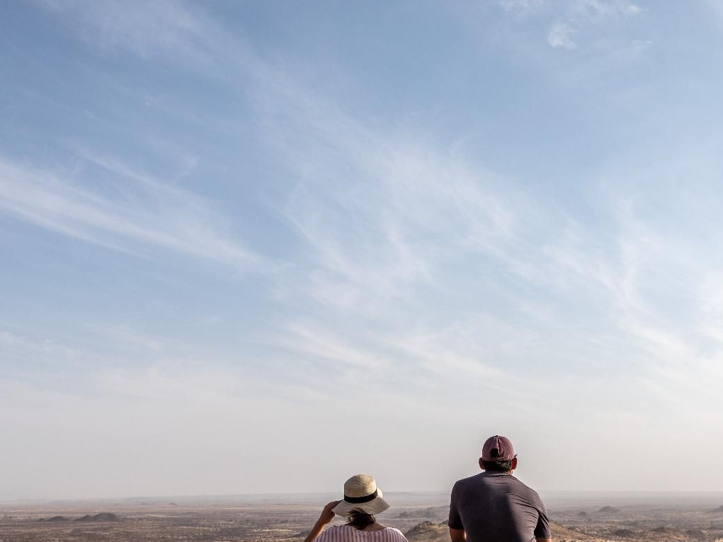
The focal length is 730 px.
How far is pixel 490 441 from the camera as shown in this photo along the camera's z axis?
17.7 feet

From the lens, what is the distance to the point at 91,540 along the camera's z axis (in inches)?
3190

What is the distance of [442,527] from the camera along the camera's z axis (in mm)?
67435

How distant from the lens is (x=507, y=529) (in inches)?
196

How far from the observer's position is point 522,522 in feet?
16.5

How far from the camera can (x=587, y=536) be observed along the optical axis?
204 feet

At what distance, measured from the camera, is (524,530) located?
5.00 meters
